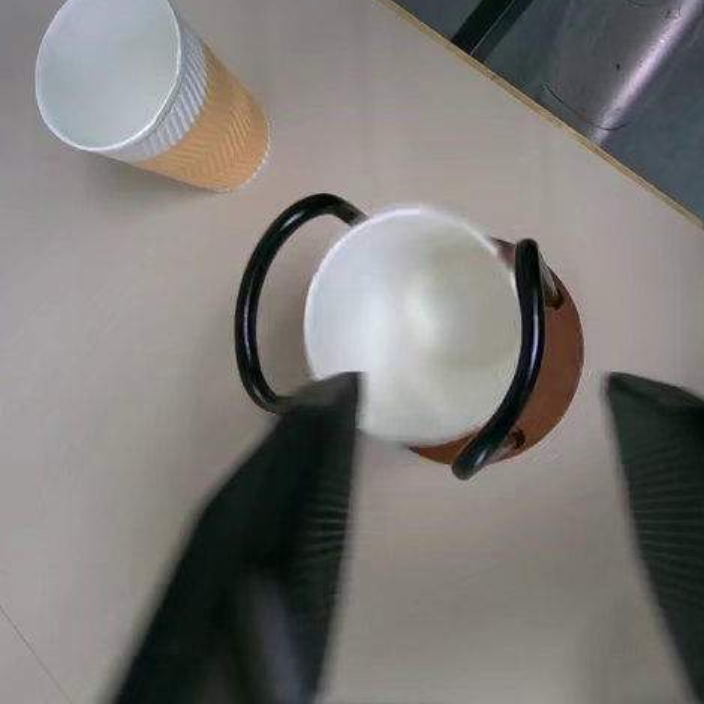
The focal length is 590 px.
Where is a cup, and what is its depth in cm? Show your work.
Position in the image: (131, 89)
Opposite edges: (133, 164), (179, 17)
Span in the image = √((179 − 133)² + (164 − 17)²) = 154 px
Actual span ≈ 6.1 cm
Distance from the camera = focal length × actual span ÷ span in the image = 590 × 6.1 ÷ 154 = 23.4 cm
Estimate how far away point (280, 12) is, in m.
0.311
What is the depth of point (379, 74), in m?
0.298
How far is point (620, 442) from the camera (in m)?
0.100
